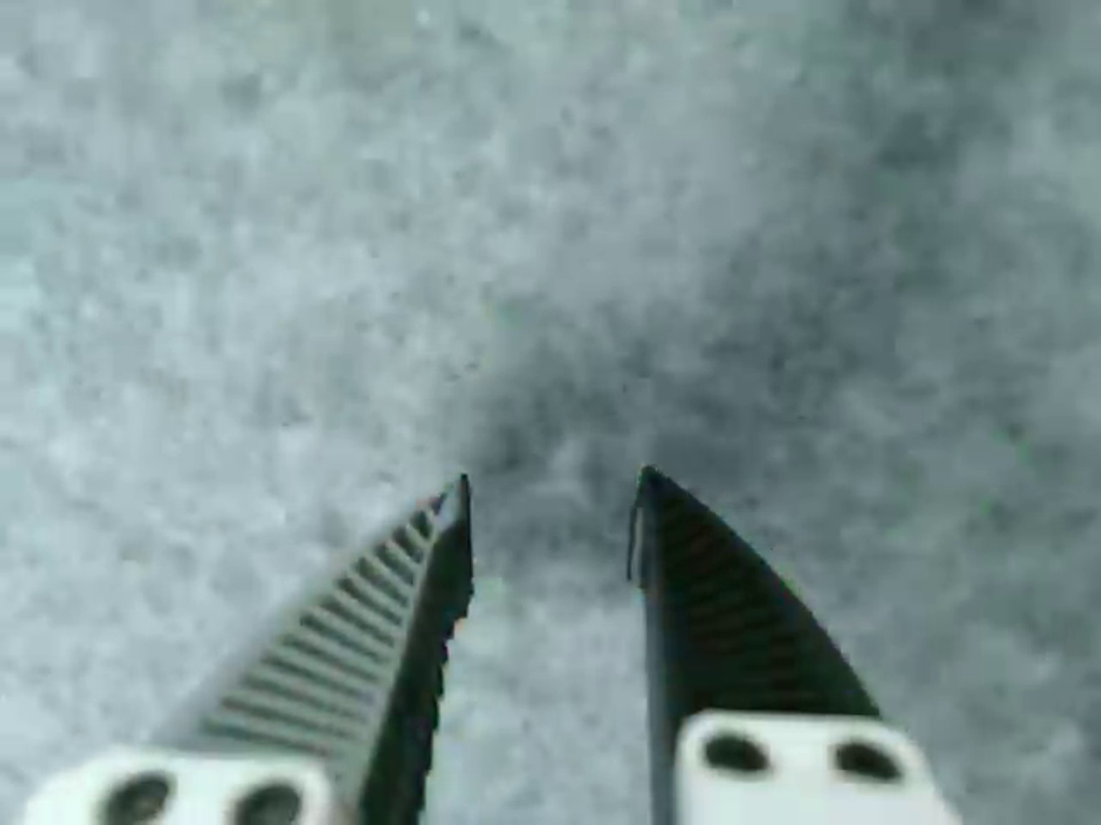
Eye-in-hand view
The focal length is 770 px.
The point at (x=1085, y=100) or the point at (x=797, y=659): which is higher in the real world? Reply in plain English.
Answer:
The point at (x=797, y=659) is higher.
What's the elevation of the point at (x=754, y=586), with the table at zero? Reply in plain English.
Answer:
Its height is 2.6 cm.
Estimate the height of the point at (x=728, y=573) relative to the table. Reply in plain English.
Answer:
It's 2.4 cm up.
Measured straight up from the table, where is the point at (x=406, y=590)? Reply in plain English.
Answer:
Its height is 3.1 cm.
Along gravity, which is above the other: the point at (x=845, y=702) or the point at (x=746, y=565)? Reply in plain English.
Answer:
It's the point at (x=845, y=702).
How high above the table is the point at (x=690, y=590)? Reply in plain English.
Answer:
Its height is 2.8 cm.
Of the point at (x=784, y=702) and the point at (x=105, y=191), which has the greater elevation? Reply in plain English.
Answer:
The point at (x=784, y=702) is higher.
